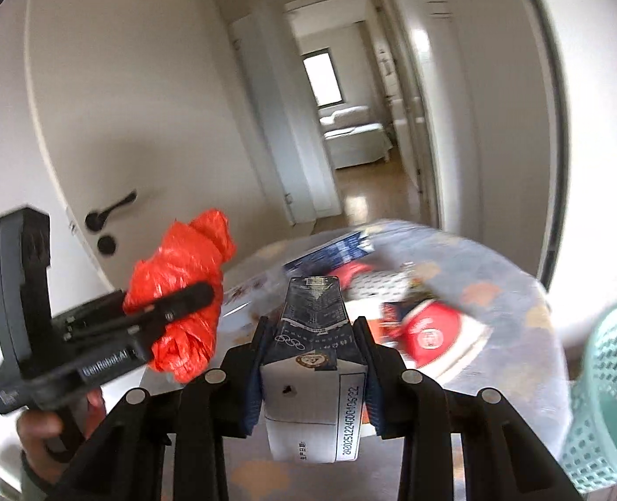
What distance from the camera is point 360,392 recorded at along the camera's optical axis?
0.271 feet

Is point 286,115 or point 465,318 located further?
point 286,115

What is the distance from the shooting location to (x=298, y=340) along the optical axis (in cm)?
10.0

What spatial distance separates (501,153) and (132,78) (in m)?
1.14

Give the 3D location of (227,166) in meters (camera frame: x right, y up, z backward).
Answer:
(-0.312, 0.324, -0.973)

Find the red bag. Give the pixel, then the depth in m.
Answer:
(183, 265), 0.165 m

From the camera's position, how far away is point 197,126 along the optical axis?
2.679ft

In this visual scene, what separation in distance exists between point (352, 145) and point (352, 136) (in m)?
0.13

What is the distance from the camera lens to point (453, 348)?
22.2 centimetres

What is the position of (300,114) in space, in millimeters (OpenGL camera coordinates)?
(-72, 1158, -2101)

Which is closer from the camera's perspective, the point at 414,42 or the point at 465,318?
the point at 465,318

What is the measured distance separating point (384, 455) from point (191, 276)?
214 mm

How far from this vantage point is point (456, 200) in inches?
39.61

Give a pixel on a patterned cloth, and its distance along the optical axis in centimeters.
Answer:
[514,292], 26.5 centimeters

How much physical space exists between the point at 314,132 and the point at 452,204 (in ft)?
4.99

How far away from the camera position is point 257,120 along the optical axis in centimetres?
216.0

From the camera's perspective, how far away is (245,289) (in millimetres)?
372

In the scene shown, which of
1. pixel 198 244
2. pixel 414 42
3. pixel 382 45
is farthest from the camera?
pixel 382 45

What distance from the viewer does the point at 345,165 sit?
3683 millimetres

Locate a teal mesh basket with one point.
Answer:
[615,393]

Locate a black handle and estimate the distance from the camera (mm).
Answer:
(95, 221), 477 mm
